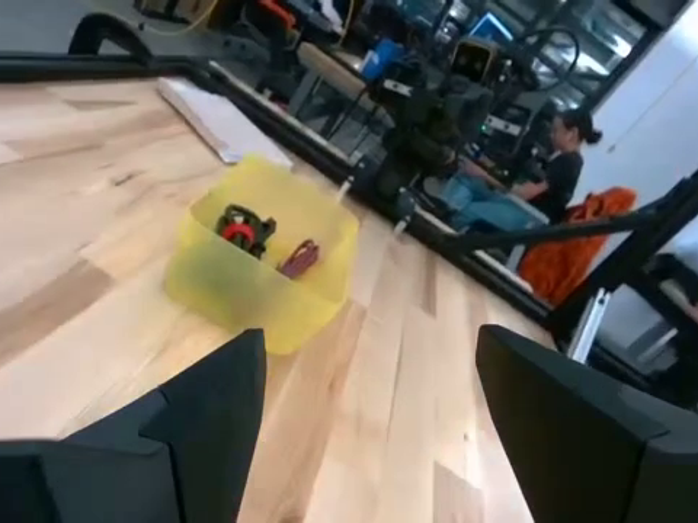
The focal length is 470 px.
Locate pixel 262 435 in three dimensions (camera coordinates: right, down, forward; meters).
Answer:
(-0.054, 0.109, 0.291)

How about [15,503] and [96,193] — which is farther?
[96,193]

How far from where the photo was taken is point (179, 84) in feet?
2.12

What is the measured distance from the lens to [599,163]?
379.7 cm

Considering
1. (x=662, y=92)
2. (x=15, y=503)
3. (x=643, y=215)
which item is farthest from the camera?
(x=662, y=92)

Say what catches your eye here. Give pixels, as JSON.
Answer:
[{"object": "red tie", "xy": [246, 230]}, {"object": "maroon cable", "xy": [300, 257]}]

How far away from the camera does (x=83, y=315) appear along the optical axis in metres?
0.28

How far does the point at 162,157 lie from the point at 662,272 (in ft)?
2.48

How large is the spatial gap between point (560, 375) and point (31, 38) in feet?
10.65

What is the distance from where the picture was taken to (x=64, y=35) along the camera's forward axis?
2762mm

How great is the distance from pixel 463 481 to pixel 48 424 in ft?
0.97

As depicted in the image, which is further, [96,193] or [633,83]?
[633,83]

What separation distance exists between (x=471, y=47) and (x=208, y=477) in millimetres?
603

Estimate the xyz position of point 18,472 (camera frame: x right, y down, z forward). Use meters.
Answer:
(-0.025, 0.016, 0.035)

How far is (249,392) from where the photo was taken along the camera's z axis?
0.285 ft

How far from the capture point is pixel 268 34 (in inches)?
175.95

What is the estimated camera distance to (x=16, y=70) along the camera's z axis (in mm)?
430

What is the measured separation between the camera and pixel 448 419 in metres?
0.43
